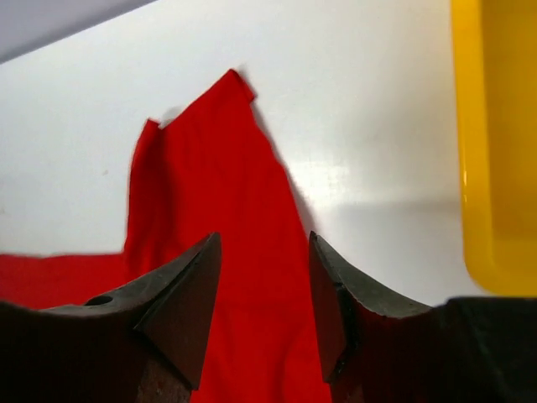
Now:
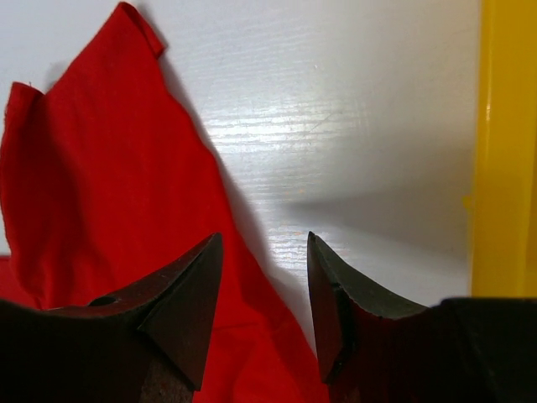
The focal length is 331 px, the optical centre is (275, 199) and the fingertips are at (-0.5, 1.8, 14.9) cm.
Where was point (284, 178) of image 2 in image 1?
[334, 186]
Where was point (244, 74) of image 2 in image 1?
[309, 113]
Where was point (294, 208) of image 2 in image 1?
[343, 208]
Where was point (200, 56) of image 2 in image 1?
[279, 102]
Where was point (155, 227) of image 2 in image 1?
[234, 223]
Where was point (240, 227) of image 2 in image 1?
[302, 223]
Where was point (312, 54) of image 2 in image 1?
[355, 100]
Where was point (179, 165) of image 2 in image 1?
[258, 176]
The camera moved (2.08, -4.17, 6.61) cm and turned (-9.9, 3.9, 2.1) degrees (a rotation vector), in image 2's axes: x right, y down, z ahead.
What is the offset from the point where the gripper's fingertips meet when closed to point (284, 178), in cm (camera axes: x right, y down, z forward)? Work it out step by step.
In image 1: (334, 186)
Lens distortion: small
Without the rotation = (334, 186) rotated by (9.9, -3.9, -2.1) degrees = (310, 126)
Parallax in y = 126 - 178 = -52 px
Pixels from centre = 126 - 199 = -73 px
Depth = (focal length * move down - pixels from centre * move ahead) / parallax = (331 * (-4.17) - (-73) * 6.61) / (-52) = (-1380.27 - (-482.53)) / (-52) = -897.74 / (-52) = 17.3 cm
Right of the camera = (x - centre x) * depth / focal length = (284 - 275) * 17.3 / 331 = 0.5 cm
Down from the camera = (y - centre y) * depth / focal length = (178 - 199) * 17.3 / 331 = -1.1 cm
From the fingertips = (right, down, depth) - fingertips = (0.5, -1.1, 17.3) - (-0.5, 1.8, 14.9) = (1.0, -2.9, 2.4) cm
Is that point where the fingertips would close? no
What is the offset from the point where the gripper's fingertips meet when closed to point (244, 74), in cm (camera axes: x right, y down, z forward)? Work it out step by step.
In image 1: (309, 113)
Lens distortion: small
Without the rotation = (309, 113) rotated by (9.9, -3.9, -2.1) degrees = (283, 48)
Parallax in x = 283 - 244 = 39 px
Pixels from centre = 283 - 275 = 8 px
Depth = (focal length * move right - pixels from centre * move ahead) / parallax = (331 * 2.08 - 8 * 6.61) / 39 = (688.48 - 52.88) / 39 = 635.6 / 39 = 16.3 cm
Right of the camera = (x - centre x) * depth / focal length = (244 - 275) * 16.3 / 331 = -1.5 cm
Down from the camera = (y - centre y) * depth / focal length = (74 - 199) * 16.3 / 331 = -6.2 cm
From the fingertips = (right, down, depth) - fingertips = (-1.5, -6.2, 16.3) - (-0.5, 1.8, 14.9) = (-1.0, -8.0, 1.4) cm
Is that point where the fingertips would close? no
